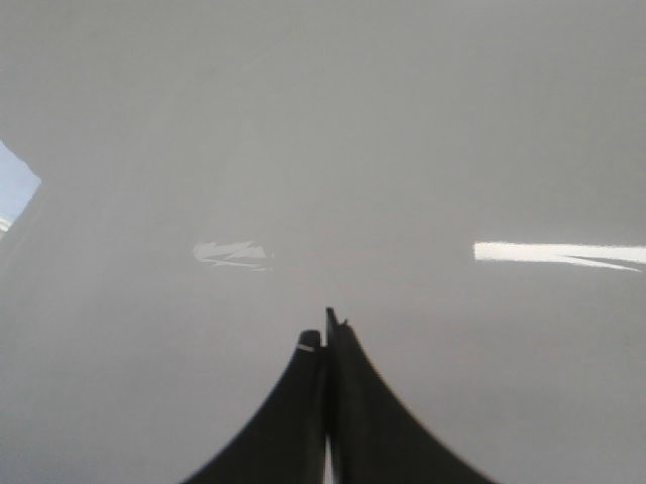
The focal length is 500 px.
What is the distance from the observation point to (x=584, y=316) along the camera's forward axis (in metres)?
0.352

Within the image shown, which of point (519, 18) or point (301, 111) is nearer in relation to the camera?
point (519, 18)

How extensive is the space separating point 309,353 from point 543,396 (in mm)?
313

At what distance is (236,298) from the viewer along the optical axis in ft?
1.499

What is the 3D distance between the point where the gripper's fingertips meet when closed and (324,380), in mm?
27

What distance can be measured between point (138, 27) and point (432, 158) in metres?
0.344

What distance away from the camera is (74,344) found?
1.693 ft

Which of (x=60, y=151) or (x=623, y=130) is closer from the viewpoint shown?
(x=623, y=130)

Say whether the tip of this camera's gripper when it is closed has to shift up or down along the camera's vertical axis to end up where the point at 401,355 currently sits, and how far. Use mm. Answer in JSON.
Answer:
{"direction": "down", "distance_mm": 67}

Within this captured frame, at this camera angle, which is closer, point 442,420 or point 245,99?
point 442,420

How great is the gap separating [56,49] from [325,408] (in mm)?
615

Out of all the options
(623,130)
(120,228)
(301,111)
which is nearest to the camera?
(623,130)

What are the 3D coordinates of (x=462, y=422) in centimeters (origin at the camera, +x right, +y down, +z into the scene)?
(10.5, 14.2, 37.0)

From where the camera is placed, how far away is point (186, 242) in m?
0.486

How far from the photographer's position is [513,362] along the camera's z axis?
363mm

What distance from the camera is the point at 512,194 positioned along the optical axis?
380 millimetres

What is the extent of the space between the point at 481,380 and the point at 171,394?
0.918ft

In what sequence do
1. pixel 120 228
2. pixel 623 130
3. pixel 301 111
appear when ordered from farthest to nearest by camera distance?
1. pixel 120 228
2. pixel 301 111
3. pixel 623 130

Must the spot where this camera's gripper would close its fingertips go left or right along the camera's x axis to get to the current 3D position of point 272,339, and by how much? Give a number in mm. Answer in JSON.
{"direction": "left", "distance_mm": 45}

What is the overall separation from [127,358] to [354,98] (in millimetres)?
331

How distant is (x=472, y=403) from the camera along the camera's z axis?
369 millimetres

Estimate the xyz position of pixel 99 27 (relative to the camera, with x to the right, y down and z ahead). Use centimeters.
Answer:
(-24.0, -22.1, 54.6)

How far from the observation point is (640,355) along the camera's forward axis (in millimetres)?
337

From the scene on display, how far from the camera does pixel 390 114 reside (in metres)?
0.423

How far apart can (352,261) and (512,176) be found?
142 millimetres

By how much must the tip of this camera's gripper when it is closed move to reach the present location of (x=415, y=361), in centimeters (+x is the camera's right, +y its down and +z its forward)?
(7.1, 7.0, 27.2)

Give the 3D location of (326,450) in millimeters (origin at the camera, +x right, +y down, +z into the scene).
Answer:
(1, 38, 86)
